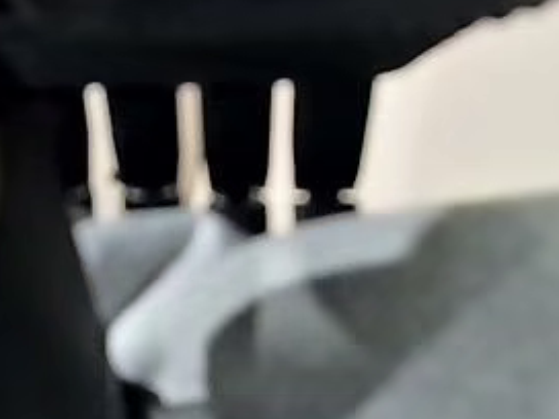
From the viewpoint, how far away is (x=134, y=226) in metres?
0.12

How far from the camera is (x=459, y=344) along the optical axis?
0.371 feet

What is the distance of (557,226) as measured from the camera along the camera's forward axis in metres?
0.13

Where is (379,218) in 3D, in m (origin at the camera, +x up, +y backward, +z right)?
(-0.002, -0.124, 0.019)

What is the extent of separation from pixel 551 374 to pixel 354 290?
0.04 metres

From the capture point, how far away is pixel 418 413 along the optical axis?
0.350ft

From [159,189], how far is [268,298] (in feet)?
0.11

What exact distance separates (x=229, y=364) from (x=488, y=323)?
0.154 feet

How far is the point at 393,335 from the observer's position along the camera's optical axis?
114 millimetres

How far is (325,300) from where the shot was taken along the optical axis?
4.51 inches

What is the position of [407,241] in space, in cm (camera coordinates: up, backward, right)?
(-0.6, -12.2, 2.4)

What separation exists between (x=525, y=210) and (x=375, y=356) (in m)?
0.05

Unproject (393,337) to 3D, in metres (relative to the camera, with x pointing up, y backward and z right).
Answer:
(-0.023, -0.114, 0.020)

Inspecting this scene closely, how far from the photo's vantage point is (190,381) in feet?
0.36

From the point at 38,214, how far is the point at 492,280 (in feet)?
0.29

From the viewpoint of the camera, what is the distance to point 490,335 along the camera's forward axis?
0.11m

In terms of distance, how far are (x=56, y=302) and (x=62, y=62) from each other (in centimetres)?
2.5

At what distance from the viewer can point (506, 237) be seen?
0.12m
